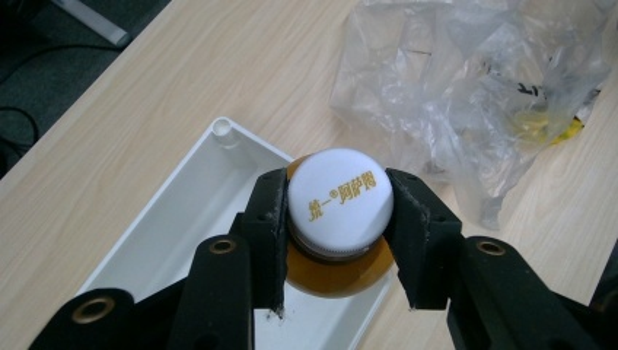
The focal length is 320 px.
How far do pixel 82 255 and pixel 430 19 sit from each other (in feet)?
1.45

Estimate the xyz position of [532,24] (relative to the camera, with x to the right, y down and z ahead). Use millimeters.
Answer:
(271, -183, 380)

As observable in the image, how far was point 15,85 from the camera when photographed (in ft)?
4.20

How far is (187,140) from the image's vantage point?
376 millimetres

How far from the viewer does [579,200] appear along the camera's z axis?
0.32m

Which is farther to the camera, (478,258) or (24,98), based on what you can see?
(24,98)

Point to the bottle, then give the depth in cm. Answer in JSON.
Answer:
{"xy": [338, 234], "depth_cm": 8.5}

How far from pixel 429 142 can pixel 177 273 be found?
28.1 cm

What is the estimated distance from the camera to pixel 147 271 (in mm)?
312

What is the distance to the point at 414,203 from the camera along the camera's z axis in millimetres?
81

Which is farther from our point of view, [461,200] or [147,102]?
[147,102]

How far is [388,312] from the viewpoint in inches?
11.95

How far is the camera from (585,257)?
304 millimetres

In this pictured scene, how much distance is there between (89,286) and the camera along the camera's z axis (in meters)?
0.26

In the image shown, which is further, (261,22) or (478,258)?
(261,22)

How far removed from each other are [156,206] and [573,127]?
412 mm

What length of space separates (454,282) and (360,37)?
35.2cm

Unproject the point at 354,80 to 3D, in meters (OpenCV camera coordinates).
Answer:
(0.052, -0.107, 0.359)
